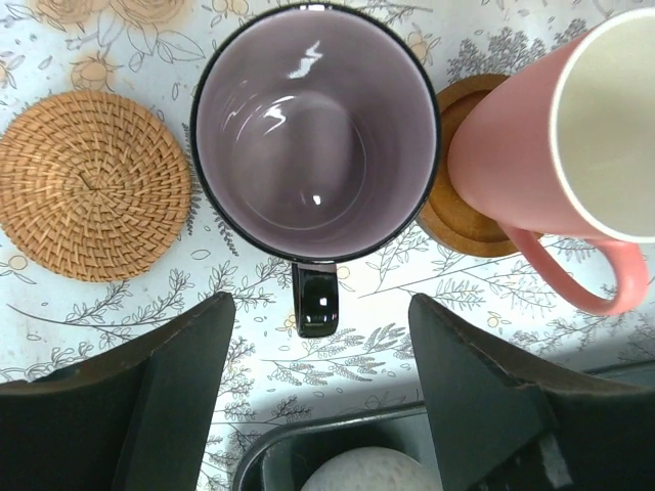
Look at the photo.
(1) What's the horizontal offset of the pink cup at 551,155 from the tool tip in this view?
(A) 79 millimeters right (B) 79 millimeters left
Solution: (A)
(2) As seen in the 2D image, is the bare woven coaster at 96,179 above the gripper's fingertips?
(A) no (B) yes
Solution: (B)
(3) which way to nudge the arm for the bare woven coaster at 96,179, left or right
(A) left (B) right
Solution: (A)
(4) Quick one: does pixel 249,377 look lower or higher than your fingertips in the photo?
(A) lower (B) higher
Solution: (A)
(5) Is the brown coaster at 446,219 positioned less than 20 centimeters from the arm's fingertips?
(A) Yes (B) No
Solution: (A)
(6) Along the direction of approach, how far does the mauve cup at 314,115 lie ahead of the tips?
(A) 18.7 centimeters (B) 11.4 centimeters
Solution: (B)
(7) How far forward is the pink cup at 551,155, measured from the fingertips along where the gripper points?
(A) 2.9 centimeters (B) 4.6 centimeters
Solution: (A)
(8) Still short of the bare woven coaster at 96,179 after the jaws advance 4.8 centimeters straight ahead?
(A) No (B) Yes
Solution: (B)
